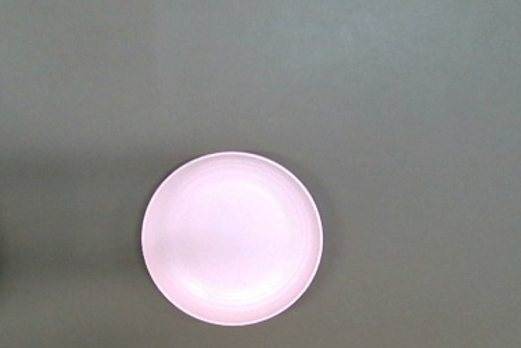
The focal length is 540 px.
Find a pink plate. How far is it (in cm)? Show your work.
Position in the image: (230, 239)
Opposite edges: (169, 176), (295, 301)
Size in pixels = √((295 − 169)² + (301 − 176)²) = 177 px
Real size ≈ 19.7 cm
Depth = focal length × real size / size in pixels = 540 × 19.7 / 177 = 60.1 cm
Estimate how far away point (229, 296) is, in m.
0.613
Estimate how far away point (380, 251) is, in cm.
61.4
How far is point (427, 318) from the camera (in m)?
0.632
